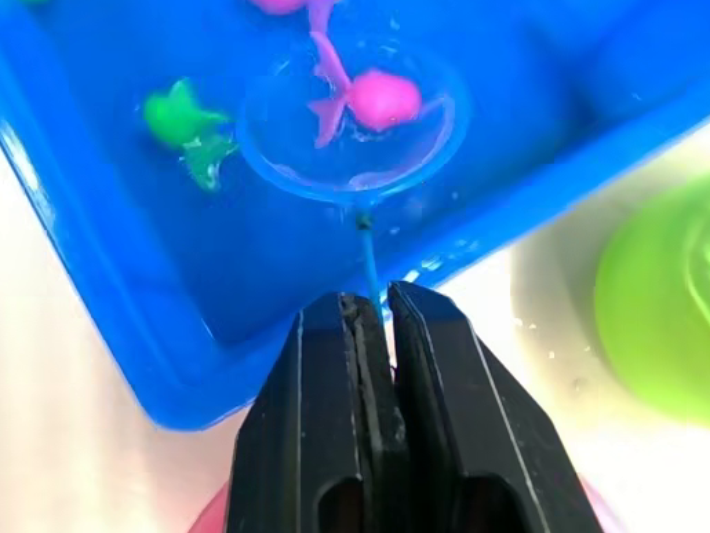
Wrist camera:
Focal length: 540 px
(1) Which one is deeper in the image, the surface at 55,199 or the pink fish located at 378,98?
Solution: The pink fish located at 378,98.
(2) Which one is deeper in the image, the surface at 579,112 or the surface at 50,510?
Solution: The surface at 579,112.
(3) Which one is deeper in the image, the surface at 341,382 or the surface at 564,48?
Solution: The surface at 564,48.
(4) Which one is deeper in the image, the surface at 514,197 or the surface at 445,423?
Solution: The surface at 514,197.
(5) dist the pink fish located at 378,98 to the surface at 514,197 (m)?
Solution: Approx. 0.058 metres.
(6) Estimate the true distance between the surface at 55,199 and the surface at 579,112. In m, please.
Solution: Approx. 0.192 metres.
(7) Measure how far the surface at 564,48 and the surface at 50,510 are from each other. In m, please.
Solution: Approx. 0.264 metres.
